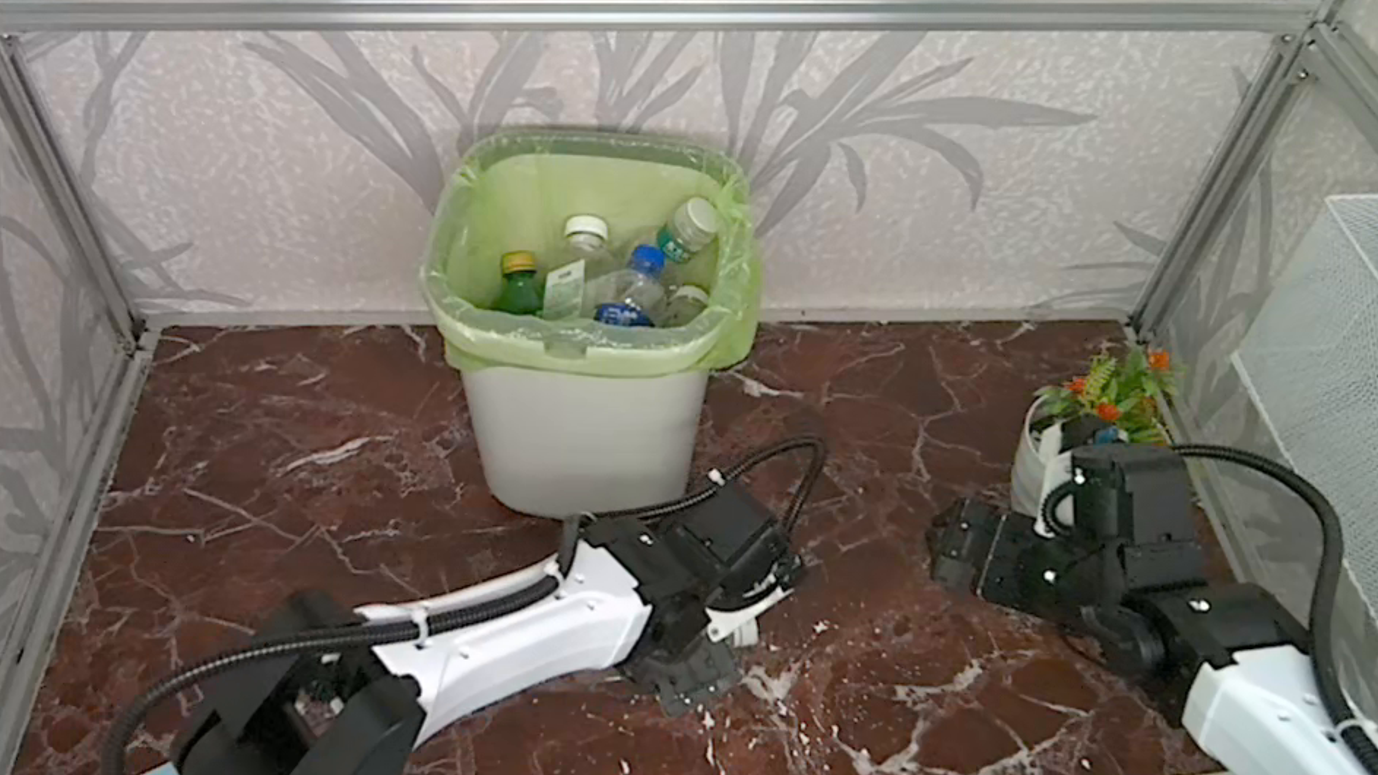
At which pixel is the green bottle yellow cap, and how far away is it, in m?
(523, 293), 1.032 m
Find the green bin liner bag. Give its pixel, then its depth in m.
(497, 193), 0.968 m
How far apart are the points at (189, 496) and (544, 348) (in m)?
0.48
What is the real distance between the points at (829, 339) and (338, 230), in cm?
56.7
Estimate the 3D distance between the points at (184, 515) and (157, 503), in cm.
3.4
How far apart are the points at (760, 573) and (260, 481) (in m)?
0.59
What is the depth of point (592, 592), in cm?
60.9
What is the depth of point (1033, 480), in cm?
98.4
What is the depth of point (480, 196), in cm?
93.9
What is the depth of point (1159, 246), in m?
1.21
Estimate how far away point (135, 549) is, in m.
1.05
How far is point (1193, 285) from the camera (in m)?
1.21
